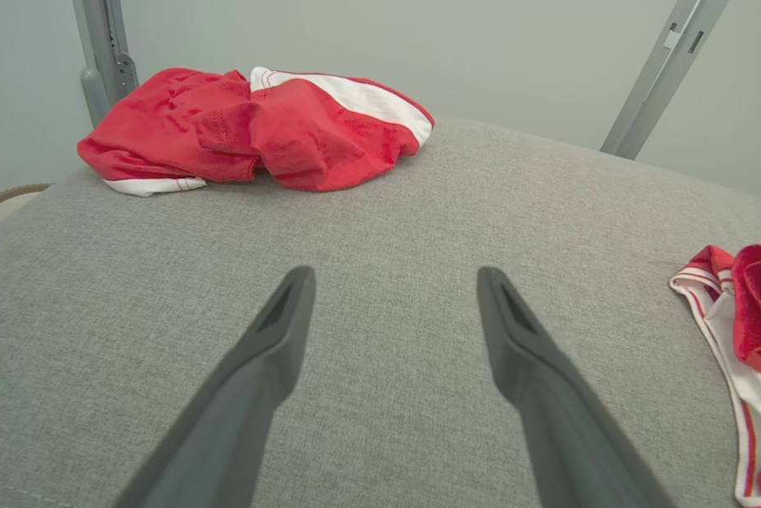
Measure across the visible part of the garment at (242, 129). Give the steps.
Physical size: about 27.7 cm
Edge pixels: (89, 134), (433, 124)
Size in pixels = sqrt((433 - 89)^2 + (134 - 124)^2) = 344 px
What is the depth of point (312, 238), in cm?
26.0
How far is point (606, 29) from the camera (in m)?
0.67
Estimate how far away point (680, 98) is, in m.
0.71
